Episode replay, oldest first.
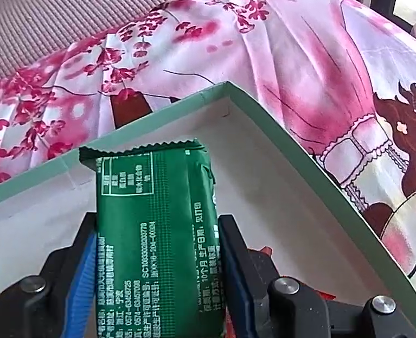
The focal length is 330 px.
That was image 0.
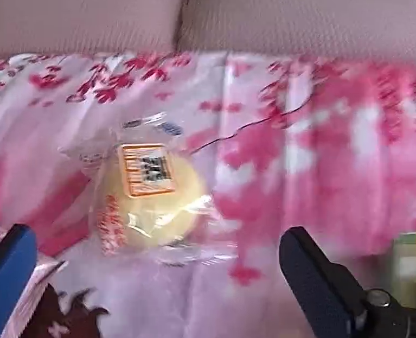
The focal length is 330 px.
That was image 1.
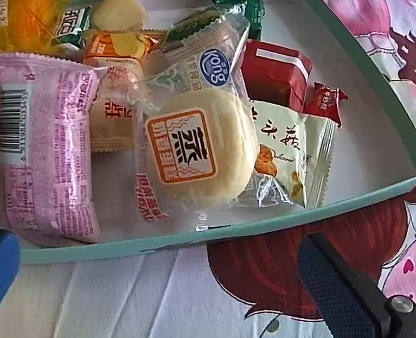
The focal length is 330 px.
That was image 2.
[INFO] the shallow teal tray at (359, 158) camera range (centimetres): 22
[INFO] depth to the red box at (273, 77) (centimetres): 21
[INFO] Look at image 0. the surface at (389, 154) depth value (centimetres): 21
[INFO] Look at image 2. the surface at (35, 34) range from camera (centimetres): 18
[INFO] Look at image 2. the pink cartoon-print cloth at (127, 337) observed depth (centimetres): 15
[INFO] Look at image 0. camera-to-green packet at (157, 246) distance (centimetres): 10
